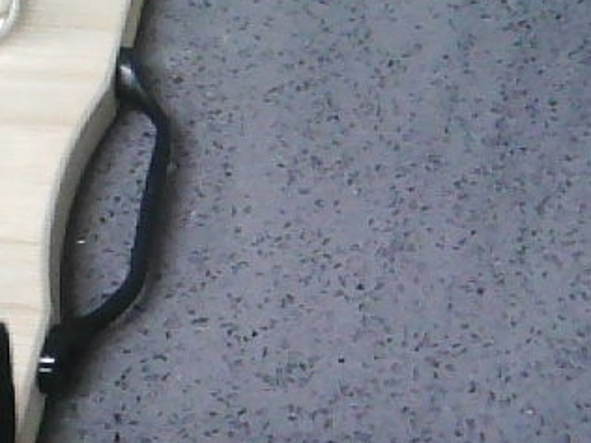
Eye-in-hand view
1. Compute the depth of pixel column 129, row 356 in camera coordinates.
10.1 inches.
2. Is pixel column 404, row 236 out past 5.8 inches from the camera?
Yep.
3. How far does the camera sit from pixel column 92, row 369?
10.0 inches.
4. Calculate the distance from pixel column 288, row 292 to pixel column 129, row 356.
1.8 inches.
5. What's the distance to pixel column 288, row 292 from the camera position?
10.5 inches.
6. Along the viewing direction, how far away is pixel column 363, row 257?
10.7 inches.
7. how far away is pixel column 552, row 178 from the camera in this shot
11.3 inches.
